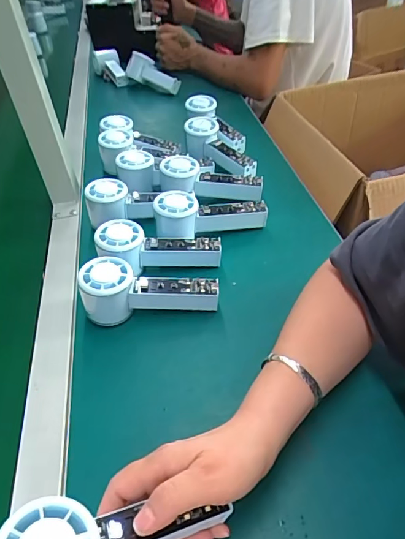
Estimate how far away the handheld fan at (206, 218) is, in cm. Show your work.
Edge pixels: (154, 215), (267, 215)
Actual span ~ 15.3 cm
Span in pixels = 267 - 154 = 113 px
Focal length ~ 410 px
Distance from the camera = focal length * actual span / span in pixels = 410 * 15.3 / 113 = 55.5 cm
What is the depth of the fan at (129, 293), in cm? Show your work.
Edge pixels: (78, 290), (219, 290)
Actual span ~ 16.2 cm
Span in pixels = 219 - 78 = 141 px
Distance from the camera = focal length * actual span / span in pixels = 410 * 16.2 / 141 = 47.1 cm
